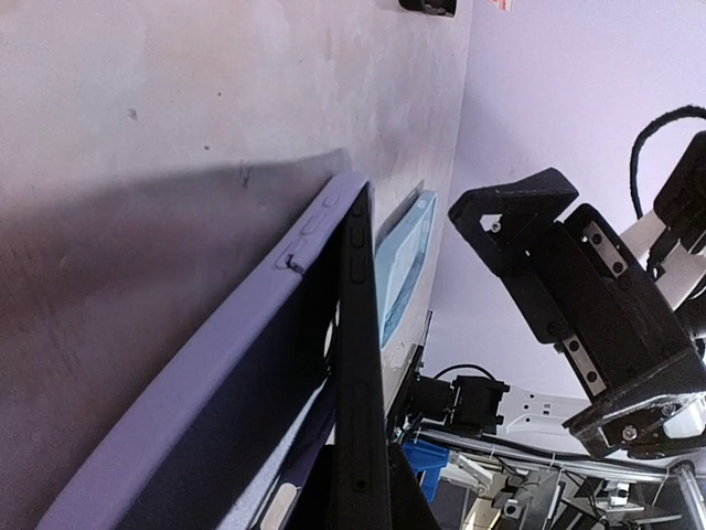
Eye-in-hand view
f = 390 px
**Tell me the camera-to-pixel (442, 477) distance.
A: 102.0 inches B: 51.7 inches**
B

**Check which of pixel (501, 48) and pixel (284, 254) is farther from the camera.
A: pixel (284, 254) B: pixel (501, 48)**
B

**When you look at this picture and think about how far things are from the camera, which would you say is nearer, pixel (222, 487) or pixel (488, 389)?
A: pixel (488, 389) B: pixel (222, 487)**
B

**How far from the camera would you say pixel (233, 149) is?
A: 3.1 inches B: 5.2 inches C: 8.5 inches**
A

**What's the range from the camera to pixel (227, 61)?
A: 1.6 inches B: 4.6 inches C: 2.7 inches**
C

